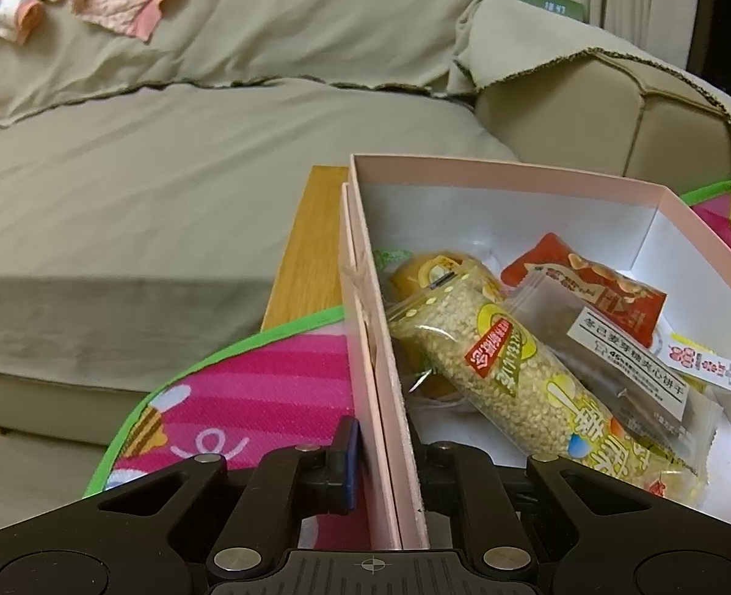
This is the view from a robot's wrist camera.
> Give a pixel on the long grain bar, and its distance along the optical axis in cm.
column 517, row 377, 13.1 centimetres
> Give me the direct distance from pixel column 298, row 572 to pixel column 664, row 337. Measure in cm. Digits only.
20.0
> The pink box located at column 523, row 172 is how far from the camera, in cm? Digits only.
21.0
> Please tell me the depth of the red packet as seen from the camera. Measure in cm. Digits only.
20.3
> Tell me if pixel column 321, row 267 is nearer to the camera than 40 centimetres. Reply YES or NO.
YES
